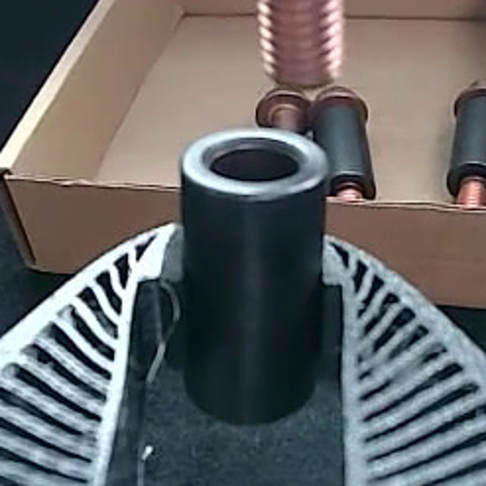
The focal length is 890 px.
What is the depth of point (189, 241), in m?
0.117
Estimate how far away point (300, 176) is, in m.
0.114
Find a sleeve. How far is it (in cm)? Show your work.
Position in the image: (254, 341)
Endpoints: (250, 424), (254, 133)
Size in pixels = sqrt((254 - 250)**2 + (424 - 133)**2) = 291 px
Real size ~ 4.0 cm
Distance from the camera = focal length * real size / size in pixels = 890 * 4.0 / 291 = 12.2 cm
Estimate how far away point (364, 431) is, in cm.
9.3
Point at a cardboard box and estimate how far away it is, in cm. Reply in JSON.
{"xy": [95, 199], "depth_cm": 24.4}
